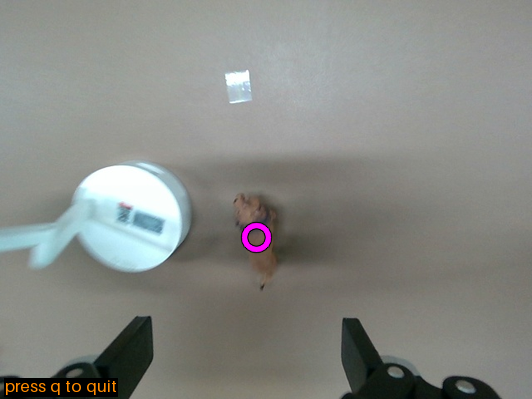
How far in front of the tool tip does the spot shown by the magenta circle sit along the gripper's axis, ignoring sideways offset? About 14.6 centimetres along the axis.
